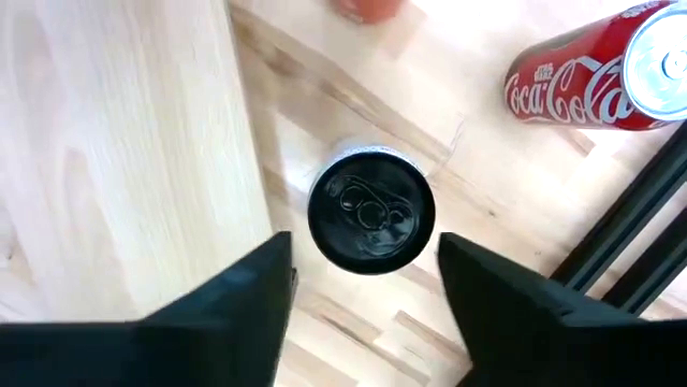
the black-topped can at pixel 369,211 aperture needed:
5.4cm.
